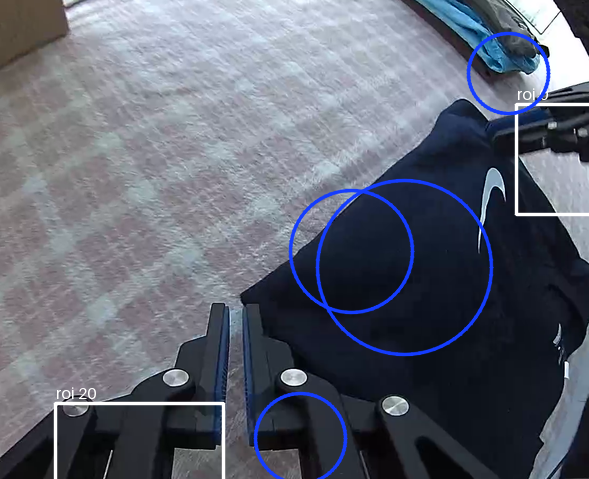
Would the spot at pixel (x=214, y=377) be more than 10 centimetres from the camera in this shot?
No
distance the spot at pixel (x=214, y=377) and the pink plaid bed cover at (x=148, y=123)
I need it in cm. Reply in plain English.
Roughly 14.8 centimetres.
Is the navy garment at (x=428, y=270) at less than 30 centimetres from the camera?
Yes
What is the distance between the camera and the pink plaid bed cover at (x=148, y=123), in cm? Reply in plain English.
Roughly 16.4 centimetres from the viewpoint.
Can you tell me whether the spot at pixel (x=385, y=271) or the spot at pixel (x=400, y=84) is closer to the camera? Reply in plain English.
That's the spot at pixel (x=385, y=271).
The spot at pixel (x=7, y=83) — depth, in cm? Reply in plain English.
13.7 centimetres.
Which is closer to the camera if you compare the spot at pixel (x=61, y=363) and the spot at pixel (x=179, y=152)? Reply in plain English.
The spot at pixel (x=61, y=363) is nearer.
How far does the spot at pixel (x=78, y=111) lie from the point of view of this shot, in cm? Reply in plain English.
That's 15.1 centimetres.
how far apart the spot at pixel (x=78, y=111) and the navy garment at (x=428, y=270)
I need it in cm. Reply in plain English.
Straight line: 22.2 centimetres.
